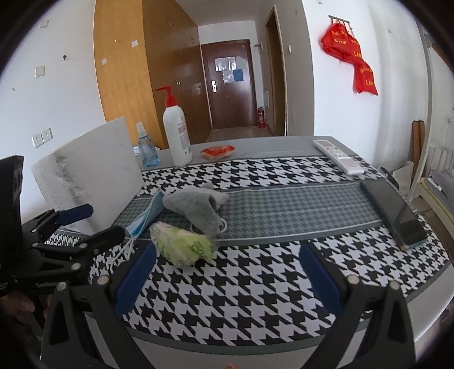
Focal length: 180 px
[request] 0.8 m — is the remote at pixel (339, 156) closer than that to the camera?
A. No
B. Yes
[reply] B
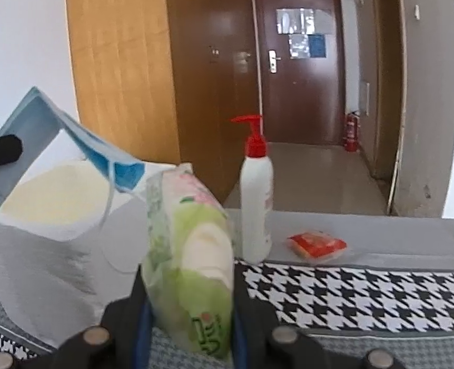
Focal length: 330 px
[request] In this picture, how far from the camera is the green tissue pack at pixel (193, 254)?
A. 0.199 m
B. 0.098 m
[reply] B
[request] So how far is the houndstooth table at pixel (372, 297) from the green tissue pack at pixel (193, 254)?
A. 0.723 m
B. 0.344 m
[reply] B
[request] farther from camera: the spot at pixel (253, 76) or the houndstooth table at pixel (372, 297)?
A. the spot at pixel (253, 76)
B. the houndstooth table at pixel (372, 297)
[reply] A
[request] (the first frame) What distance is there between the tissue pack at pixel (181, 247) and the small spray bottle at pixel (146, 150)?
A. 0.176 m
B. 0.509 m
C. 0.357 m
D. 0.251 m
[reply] C
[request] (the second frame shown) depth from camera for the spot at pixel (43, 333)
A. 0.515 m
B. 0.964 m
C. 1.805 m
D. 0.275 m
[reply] D
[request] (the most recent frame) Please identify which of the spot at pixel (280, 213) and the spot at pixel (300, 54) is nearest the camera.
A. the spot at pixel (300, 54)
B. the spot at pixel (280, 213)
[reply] B
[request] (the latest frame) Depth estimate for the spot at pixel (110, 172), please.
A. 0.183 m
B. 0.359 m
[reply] A
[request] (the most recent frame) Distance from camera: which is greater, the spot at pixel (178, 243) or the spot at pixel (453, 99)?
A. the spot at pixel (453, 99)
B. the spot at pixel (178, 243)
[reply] A
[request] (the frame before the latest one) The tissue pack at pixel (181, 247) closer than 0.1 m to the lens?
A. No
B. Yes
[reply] A
